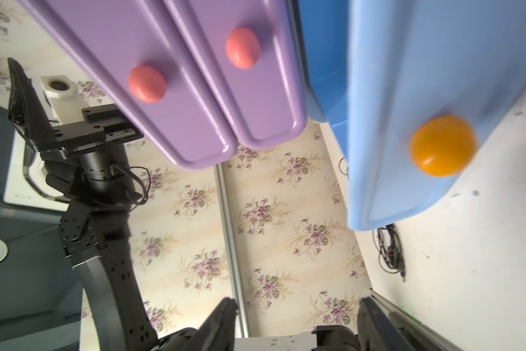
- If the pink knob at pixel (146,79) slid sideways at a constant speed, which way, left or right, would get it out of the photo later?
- right
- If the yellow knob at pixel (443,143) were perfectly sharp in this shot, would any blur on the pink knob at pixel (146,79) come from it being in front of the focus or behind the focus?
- behind the focus
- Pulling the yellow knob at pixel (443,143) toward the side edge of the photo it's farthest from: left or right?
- left
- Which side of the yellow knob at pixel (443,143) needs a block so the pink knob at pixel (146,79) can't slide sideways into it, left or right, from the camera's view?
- left
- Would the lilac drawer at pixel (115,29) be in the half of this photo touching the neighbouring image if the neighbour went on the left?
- yes
